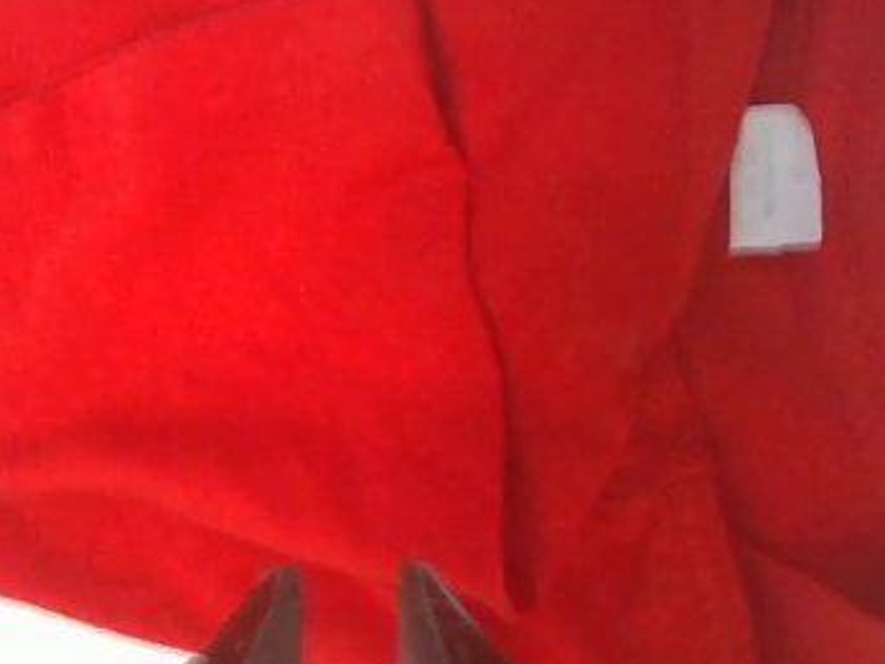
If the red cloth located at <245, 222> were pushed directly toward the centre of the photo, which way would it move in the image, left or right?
right

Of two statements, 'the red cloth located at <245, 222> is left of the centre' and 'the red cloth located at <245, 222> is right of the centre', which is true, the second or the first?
the first

